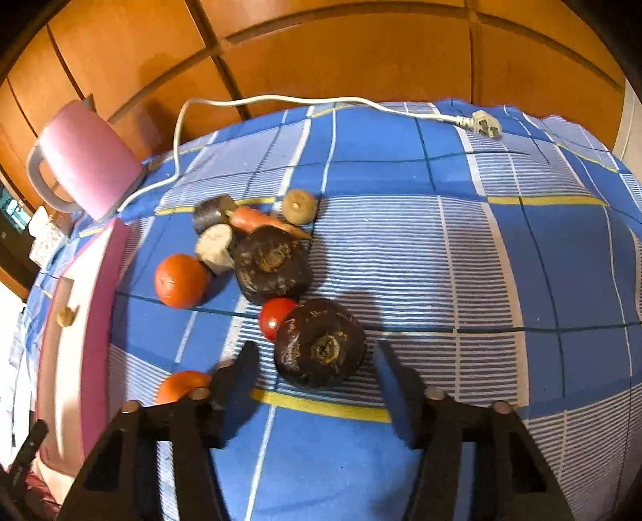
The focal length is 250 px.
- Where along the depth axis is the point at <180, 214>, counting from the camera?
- 23.6 centimetres
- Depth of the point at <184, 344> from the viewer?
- 15.2 centimetres
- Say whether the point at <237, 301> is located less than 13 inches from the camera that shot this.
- yes
